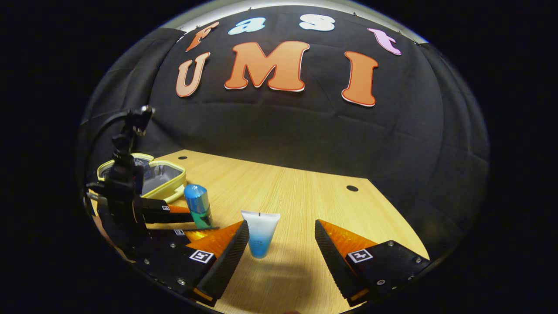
(1) Now find how far the table at (305, 192) is from the open yellow-rimmed suitcase at (163, 177).
Solution: 52.2 cm
(2) What distance separates the table at (305, 192) from the camera?
Solution: 48.7 cm
(3) Camera-to-point at (362, 91) range?
Solution: 41.8 cm
